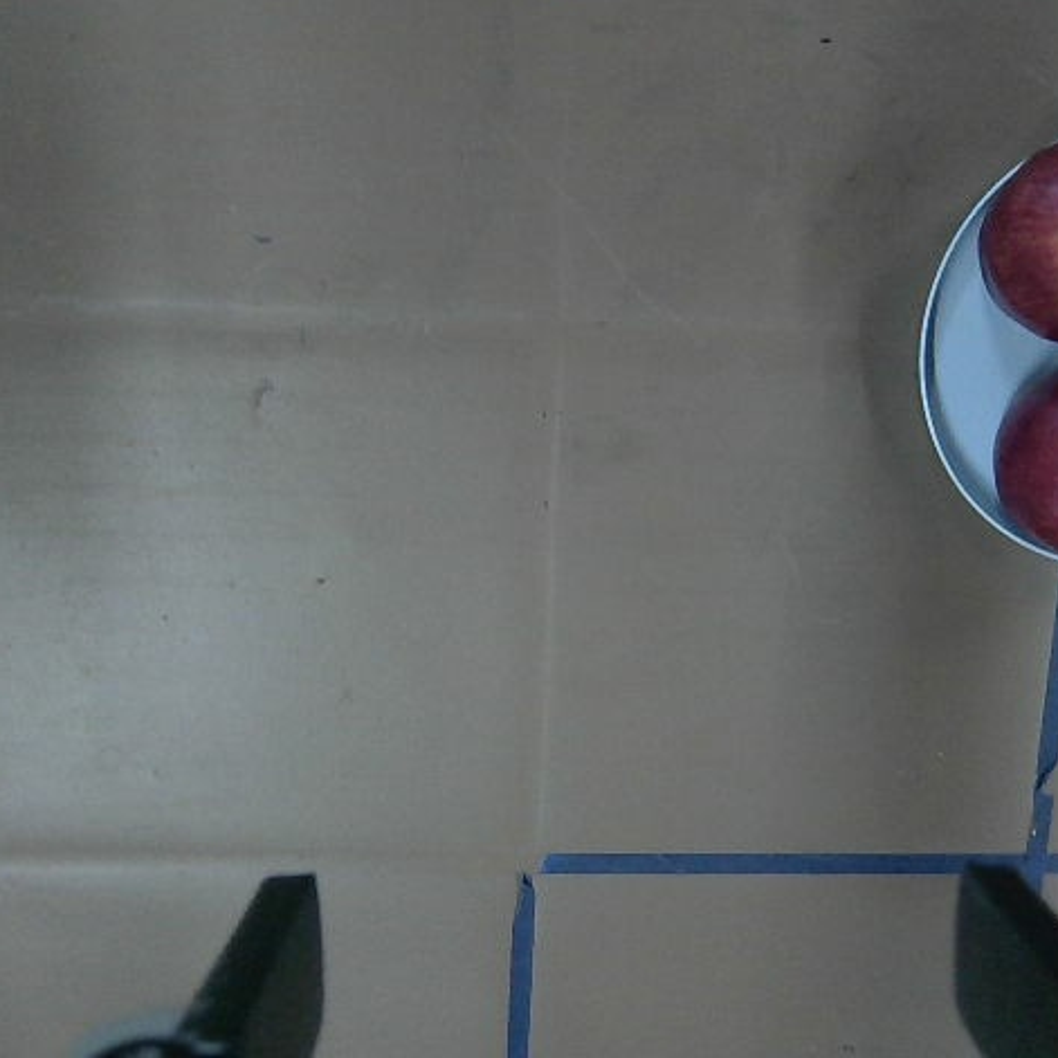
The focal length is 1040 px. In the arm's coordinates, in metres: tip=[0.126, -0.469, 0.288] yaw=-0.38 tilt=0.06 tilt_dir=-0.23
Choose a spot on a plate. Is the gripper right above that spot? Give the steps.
Plate: pixel (982, 356)
Where the gripper would land: (543, 586)
Error right in the picture ≈ 0.186 m
Error up in the picture ≈ 0.093 m
Picture right, in the arm's axes = (cos(yaw), sin(yaw)) = (cos(-0.38), sin(-0.38)) = (0.929, -0.371)
Picture up, in the arm's axes = (-sin(yaw), cos(yaw)) = (0.371, 0.929)
Move = error right * picture right + error up * picture up = 0.186 * (0.929, -0.371) + 0.093 * (0.371, 0.929) = (0.207, 0.017) m
Target = tip + move = (0.126, -0.469) + (0.207, 0.017) = (0.333, -0.452) m
Distance to move = sqrt(0.207^2 + 0.017^2) = 0.208 m
Lined up (within 0.02 m)? 0.208 >= 0.02, so no
